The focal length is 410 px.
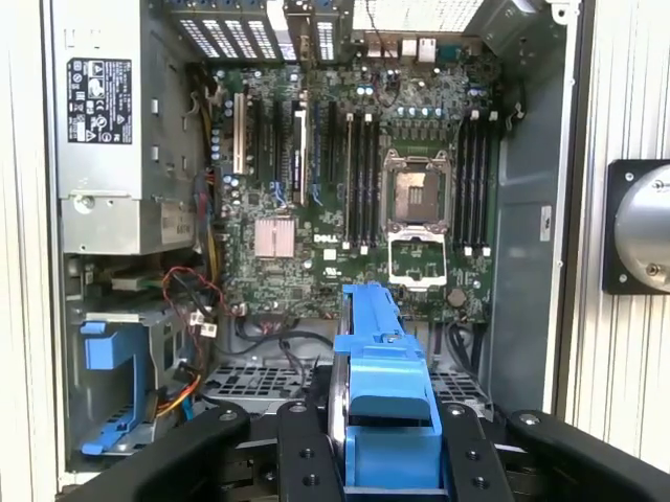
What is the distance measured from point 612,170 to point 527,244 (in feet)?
0.63

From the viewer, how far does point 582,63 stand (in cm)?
30.7

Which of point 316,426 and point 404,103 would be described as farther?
point 404,103

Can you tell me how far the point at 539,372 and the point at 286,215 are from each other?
0.953 feet

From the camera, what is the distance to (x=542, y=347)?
1.095 feet

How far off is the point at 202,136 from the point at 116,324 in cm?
21.6

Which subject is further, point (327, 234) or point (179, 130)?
point (327, 234)

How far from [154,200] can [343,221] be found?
20.1 cm

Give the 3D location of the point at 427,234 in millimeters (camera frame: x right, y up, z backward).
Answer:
(101, 21, -457)

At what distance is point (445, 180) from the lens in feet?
1.50

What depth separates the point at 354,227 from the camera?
461 millimetres

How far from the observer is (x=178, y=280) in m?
0.39

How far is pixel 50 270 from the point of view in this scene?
0.32m

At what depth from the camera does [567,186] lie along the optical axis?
314mm

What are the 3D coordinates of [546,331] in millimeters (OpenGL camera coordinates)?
(168, -62, -326)

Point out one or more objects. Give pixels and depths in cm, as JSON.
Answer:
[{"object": "motherboard", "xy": [345, 209], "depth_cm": 46.0}, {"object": "blue bracket", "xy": [387, 378], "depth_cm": 9.5}]

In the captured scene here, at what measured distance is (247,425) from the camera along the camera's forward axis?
0.319 feet

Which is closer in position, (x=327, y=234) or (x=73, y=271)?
(x=73, y=271)
